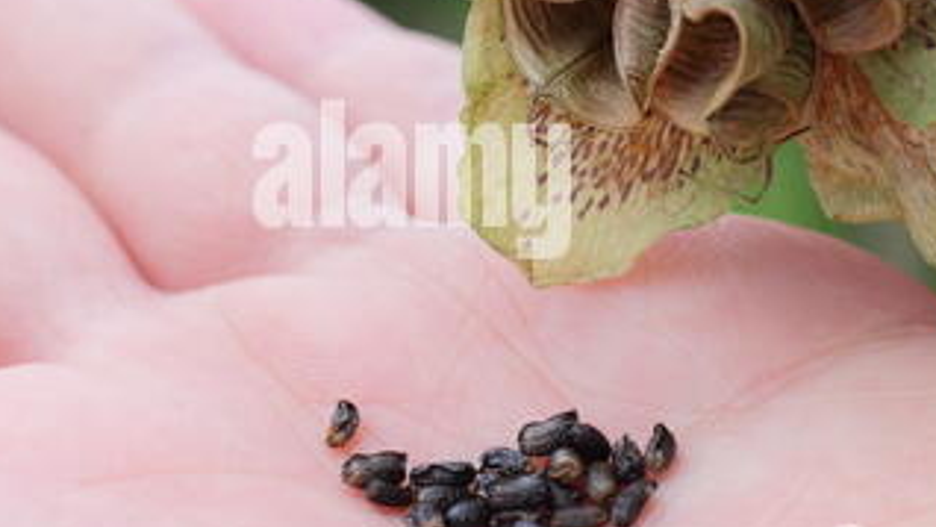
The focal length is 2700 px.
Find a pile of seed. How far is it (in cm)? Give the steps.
Location: (513, 499)
Opposite edges: (348, 484), (654, 490)
Size in pixels = √((654 - 348)² + (490 - 484)²) = 306 px
Real size ≈ 2.3 cm
Distance = focal length × real size / size in pixels = 2700 × 2.3 / 306 = 20.3 cm
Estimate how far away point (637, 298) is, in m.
0.219
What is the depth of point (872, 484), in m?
0.197
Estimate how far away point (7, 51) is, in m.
0.268
